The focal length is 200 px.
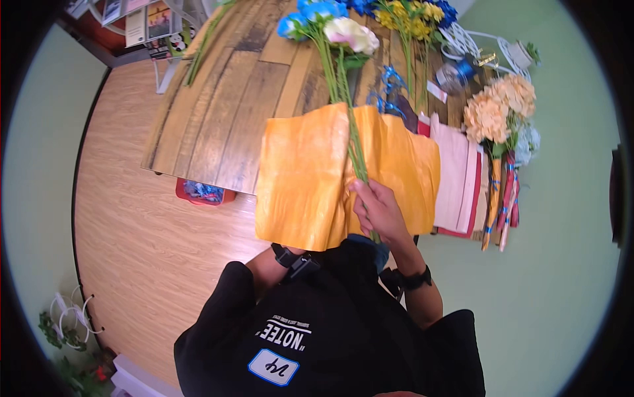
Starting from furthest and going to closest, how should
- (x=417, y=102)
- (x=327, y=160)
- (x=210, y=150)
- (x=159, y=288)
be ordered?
1. (x=159, y=288)
2. (x=417, y=102)
3. (x=210, y=150)
4. (x=327, y=160)

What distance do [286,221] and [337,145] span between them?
161 millimetres

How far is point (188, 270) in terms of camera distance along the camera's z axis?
105.2 centimetres

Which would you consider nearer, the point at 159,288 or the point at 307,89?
the point at 307,89

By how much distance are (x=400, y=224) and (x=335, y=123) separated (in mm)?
209

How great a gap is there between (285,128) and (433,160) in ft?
1.089

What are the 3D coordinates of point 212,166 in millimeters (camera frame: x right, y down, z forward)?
(-218, -63, 390)

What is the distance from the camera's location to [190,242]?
1.061 metres

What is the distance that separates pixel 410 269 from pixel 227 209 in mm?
1032

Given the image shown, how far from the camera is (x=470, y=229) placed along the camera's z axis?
0.457 metres

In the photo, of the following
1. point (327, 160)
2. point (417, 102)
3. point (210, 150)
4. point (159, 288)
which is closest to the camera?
point (327, 160)

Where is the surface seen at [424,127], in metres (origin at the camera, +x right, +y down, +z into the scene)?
(0.268, -0.168, 0.430)

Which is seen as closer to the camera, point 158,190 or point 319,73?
point 319,73

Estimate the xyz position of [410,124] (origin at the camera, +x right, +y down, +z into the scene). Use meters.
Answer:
(0.230, -0.172, 0.432)

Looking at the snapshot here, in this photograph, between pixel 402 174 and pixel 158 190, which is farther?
pixel 158 190

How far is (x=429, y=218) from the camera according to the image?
39.7 cm

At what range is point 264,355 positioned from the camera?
161 millimetres

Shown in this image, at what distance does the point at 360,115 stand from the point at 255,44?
34.2 cm

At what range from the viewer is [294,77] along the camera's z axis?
417 mm

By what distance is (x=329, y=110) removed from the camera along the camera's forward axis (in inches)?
14.08

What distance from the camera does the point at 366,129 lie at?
36.1 cm

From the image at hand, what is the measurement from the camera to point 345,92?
1.189 feet

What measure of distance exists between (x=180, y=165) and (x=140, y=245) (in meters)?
1.182
